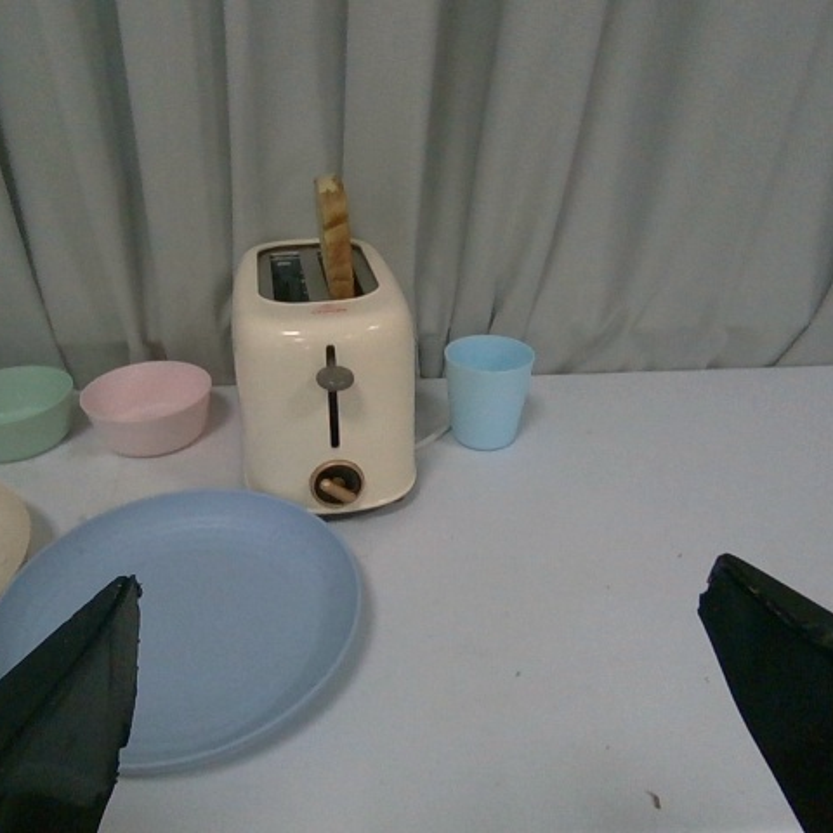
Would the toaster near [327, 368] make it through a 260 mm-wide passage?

yes

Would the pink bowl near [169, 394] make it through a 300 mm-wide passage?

yes

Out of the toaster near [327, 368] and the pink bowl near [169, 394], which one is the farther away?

pink bowl

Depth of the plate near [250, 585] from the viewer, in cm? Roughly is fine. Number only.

47

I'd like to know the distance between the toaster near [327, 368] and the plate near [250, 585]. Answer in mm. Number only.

156

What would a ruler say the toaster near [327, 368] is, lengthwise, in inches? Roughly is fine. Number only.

7

